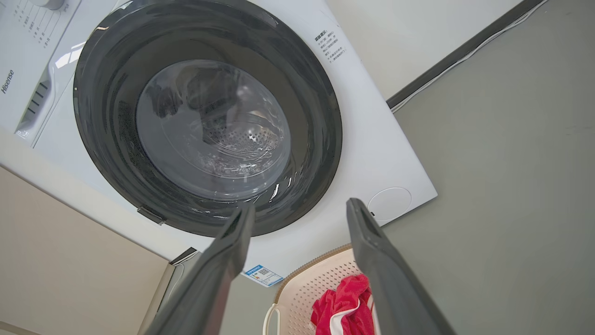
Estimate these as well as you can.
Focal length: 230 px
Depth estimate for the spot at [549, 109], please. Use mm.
Roughly 495 millimeters
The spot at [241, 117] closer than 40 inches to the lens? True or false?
True
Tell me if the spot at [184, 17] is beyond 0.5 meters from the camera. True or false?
False
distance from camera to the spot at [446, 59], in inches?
Roughly 32 inches
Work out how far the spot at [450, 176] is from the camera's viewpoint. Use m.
Roughly 0.57 meters
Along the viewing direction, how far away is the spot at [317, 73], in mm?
Roughly 348 millimeters
